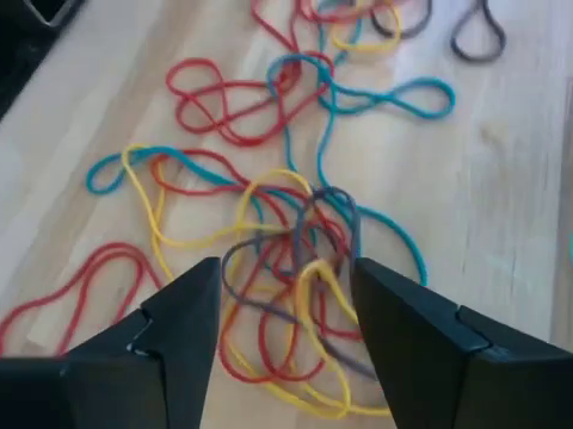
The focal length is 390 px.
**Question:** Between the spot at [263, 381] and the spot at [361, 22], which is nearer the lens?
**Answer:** the spot at [263, 381]

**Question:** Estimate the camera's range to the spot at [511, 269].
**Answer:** 6.9 inches

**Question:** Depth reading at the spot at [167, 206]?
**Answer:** 7.9 inches

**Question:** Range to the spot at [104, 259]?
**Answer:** 7.5 inches

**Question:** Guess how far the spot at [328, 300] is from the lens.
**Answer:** 6.9 inches

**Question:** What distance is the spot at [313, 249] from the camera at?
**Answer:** 7.3 inches

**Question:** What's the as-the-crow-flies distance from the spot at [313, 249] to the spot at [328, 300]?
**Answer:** 1.0 inches

